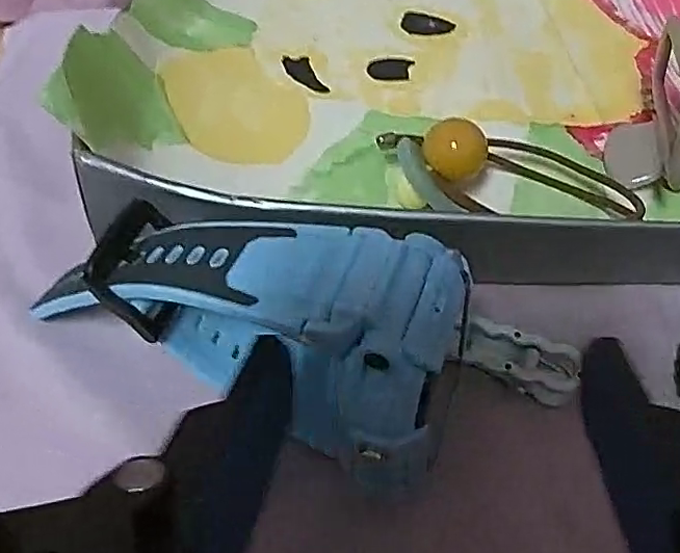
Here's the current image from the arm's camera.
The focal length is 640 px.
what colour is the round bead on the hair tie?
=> The bead is orange-yellow.
distance camera point (455, 96)
=> 8.5 inches.
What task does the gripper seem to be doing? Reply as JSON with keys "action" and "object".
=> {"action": "picking up or placing", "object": "watch with a strap"}
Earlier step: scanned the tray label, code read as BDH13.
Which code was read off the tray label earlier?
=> BDH13
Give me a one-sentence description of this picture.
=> Dark gripper fingers are positioned around a watch-like item with a light blue and black strap, beside a grey-edged tray with a colourful fruit-like pattern and a hair tie on it.
Is it the blue watch near (344, 328) or point (56, 155) that's farther from the camera?
=> Point (56, 155).
